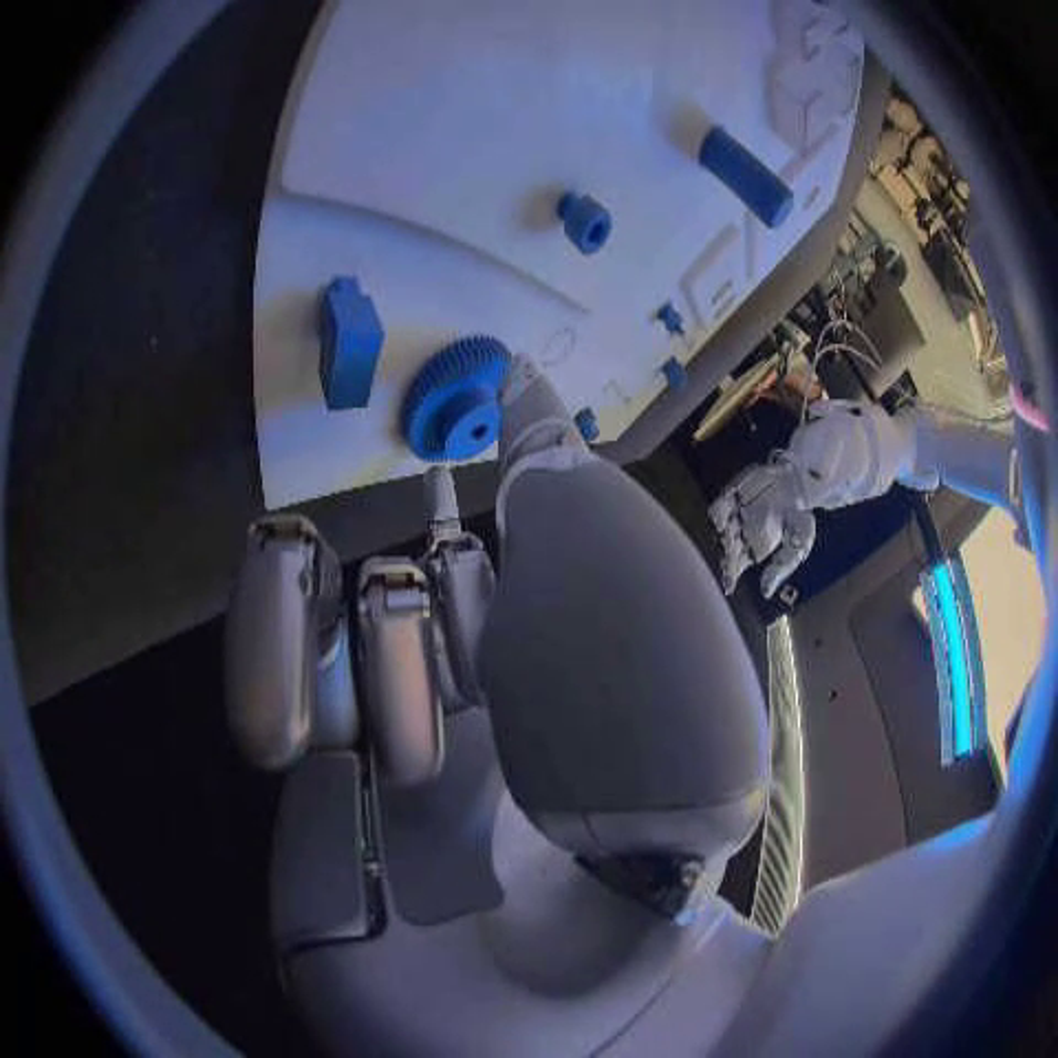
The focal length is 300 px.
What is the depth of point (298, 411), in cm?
8.8
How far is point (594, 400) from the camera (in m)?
0.24
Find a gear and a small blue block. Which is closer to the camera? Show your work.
Gear: at (457, 395), depth ≈ 12.1 cm
Small blue block: at (349, 342), depth ≈ 6.1 cm
Depths: 6.1 < 12.1
Closer: small blue block
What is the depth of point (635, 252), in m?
0.12
